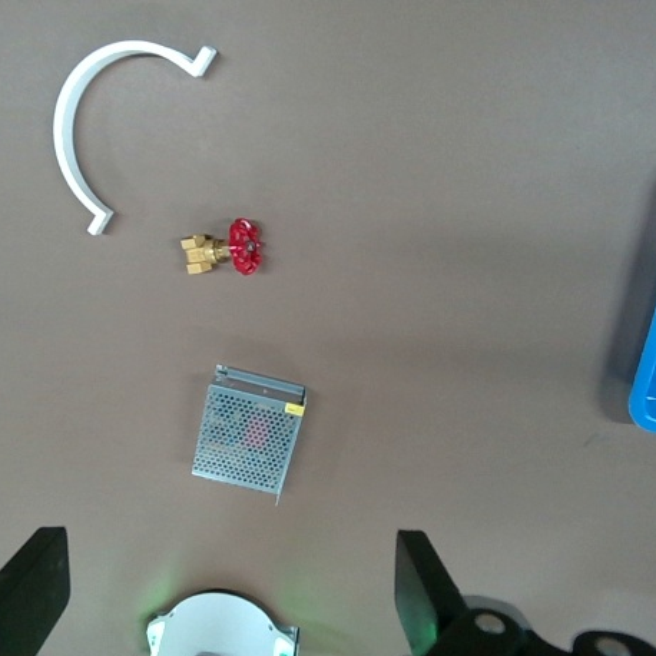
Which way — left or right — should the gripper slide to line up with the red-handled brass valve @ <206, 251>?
Left
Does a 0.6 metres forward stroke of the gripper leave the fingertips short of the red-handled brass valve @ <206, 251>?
No
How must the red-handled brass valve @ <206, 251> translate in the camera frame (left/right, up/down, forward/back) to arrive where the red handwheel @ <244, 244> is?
Right 0.036 metres, up 0.003 metres, back 0.021 metres
